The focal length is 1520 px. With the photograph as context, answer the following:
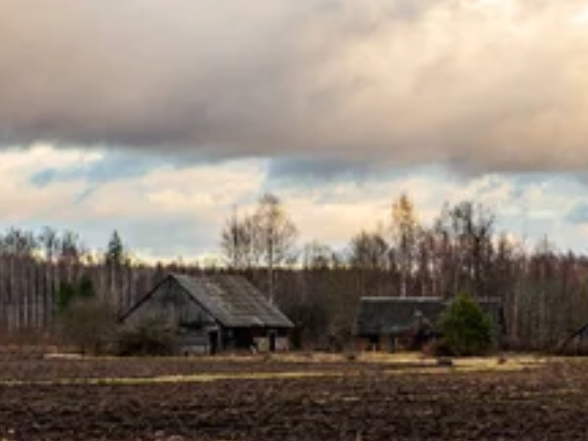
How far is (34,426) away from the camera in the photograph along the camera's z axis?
32.6m

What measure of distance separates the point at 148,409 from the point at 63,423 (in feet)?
14.7

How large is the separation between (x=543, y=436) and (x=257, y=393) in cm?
1600

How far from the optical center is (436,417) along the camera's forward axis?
1373 inches

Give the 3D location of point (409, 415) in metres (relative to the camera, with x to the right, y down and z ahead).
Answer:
(2.73, 4.59, 35.69)

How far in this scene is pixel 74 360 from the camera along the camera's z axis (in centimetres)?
7444

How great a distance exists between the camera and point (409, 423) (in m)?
33.2

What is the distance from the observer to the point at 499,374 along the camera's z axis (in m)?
61.5

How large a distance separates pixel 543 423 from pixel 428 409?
4791mm

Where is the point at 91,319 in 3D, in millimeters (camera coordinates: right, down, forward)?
(-10501, 5189, 80216)

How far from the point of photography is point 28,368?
62550mm

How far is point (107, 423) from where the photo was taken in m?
33.2

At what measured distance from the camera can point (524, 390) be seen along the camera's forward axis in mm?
46882

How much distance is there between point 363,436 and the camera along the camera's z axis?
98.6 ft

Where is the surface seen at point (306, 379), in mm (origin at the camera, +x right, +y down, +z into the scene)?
(454, 5706, 54512)

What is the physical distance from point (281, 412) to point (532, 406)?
22.0 ft

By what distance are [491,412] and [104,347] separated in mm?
45503
